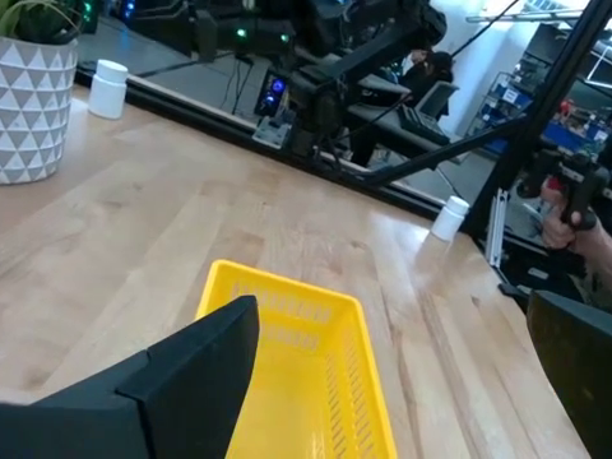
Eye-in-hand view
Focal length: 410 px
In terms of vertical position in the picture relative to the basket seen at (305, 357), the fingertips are further up.
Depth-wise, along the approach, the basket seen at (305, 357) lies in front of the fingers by 17.3 centimeters.
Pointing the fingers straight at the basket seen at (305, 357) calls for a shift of 4.8 centimeters to the left and 14.5 centimeters down.
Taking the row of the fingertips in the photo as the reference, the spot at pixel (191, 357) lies below it.
